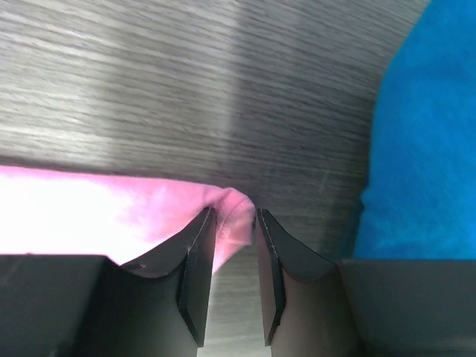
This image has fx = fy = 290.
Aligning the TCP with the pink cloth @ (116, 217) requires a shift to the left.
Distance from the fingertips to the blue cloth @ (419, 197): 95 millimeters.
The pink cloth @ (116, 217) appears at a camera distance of 137 millimeters.
